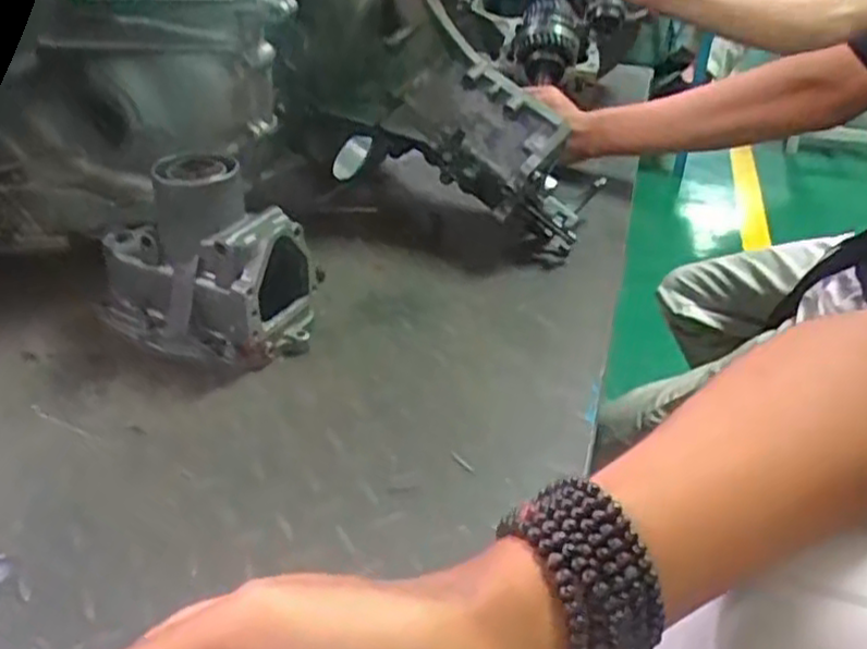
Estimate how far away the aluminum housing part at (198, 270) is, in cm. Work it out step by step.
Edge pixels: (106, 274), (324, 274)
True size ≈ 16.8 cm
Size in the image = 324 − 106 = 218 px
Focal length ≈ 780 px
Depth = focal length × true size / size in the image = 780 × 16.8 / 218 = 60.1 cm
